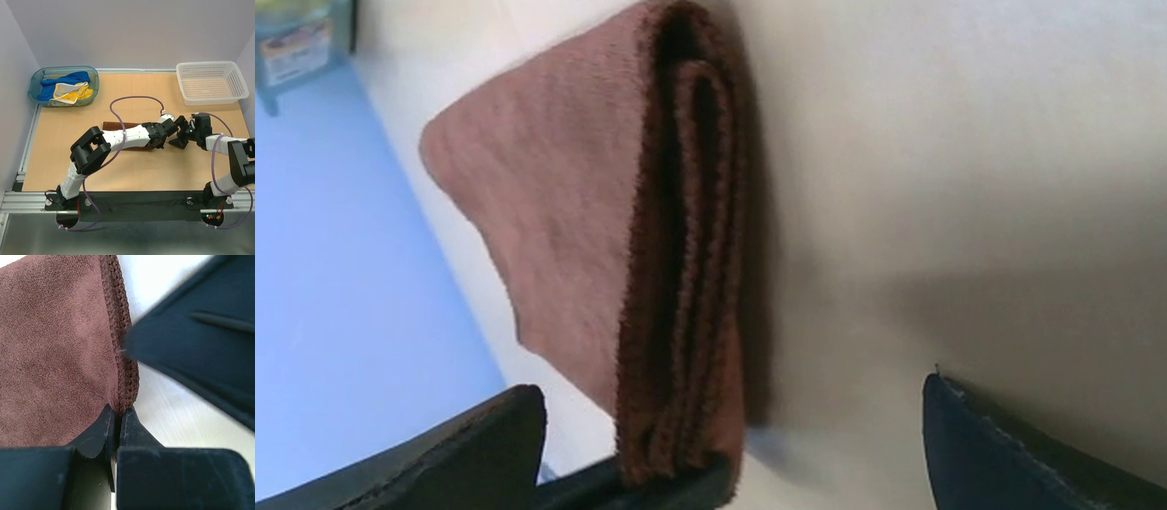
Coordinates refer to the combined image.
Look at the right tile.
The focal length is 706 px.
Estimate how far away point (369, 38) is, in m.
0.472
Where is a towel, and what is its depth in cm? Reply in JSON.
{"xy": [594, 212], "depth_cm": 23.5}
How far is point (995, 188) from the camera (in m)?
0.110
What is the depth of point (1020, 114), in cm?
10.0
